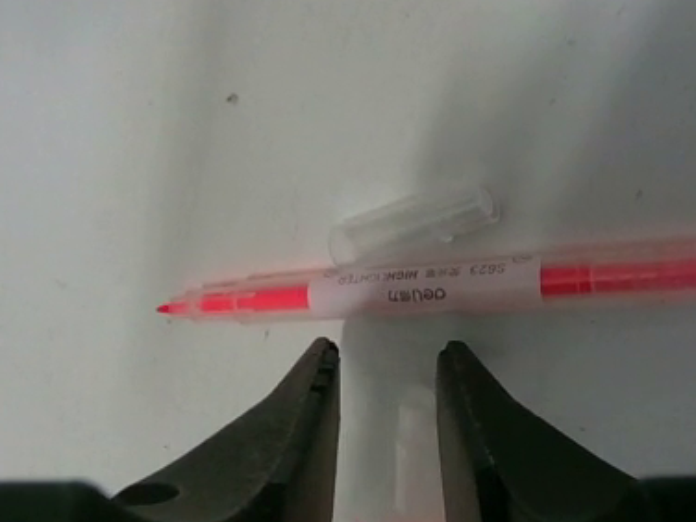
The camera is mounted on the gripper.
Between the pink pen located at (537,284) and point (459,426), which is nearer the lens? point (459,426)
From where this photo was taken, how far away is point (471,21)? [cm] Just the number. 11.7
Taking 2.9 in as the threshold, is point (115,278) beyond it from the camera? Yes.
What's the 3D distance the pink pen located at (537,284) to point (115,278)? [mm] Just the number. 105
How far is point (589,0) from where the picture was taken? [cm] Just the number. 10.8
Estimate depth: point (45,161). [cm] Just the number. 17.3
